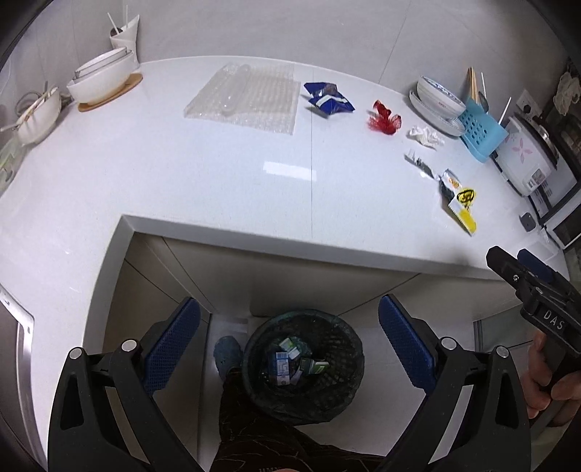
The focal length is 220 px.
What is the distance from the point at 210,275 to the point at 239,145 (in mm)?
232

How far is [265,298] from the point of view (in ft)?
1.640

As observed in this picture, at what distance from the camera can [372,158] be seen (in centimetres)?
29.3

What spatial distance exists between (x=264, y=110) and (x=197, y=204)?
20.1cm

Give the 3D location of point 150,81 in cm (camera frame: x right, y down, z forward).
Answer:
(-31.7, -36.1, 34.3)

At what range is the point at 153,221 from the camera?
0.649ft

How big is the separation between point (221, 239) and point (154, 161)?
13.8cm

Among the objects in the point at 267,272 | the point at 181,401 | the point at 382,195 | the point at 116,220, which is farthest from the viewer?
the point at 181,401

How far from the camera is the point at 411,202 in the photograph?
0.265 m

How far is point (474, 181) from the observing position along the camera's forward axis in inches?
13.69

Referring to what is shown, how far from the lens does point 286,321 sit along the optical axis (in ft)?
1.667

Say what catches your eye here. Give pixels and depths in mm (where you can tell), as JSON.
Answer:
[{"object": "red net scrap", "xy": [384, 118]}, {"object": "yellow-and-white wrapper", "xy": [459, 200], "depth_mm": 275}, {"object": "bubble-wrap sheet", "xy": [245, 94], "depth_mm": 326}, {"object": "black mesh trash bin", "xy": [303, 363]}, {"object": "wooden coaster", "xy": [125, 89], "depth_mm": 317}, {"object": "blue snack bag", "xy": [329, 98], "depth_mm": 305}]

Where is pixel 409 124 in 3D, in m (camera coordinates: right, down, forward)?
(0.263, -0.249, 0.390)

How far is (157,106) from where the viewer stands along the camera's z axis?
290 mm

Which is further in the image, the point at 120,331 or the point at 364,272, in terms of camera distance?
the point at 364,272

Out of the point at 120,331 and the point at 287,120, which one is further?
the point at 287,120

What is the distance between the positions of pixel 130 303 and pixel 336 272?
30.8 cm

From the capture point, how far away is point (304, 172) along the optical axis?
253 millimetres
